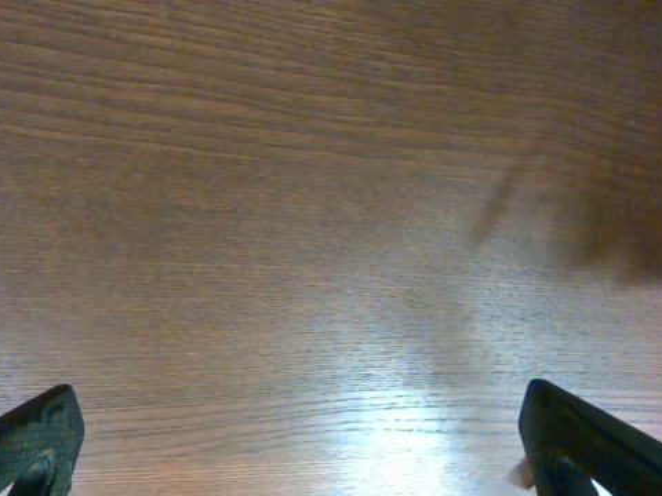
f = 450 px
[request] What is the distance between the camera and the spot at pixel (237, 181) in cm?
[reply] 20.6 centimetres
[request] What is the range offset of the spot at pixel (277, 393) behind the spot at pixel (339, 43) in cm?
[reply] 5.2 centimetres
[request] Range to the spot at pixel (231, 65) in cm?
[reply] 18.9 centimetres
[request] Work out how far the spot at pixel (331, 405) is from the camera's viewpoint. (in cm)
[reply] 26.1 centimetres
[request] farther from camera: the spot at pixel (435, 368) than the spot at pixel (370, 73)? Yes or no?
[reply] Yes
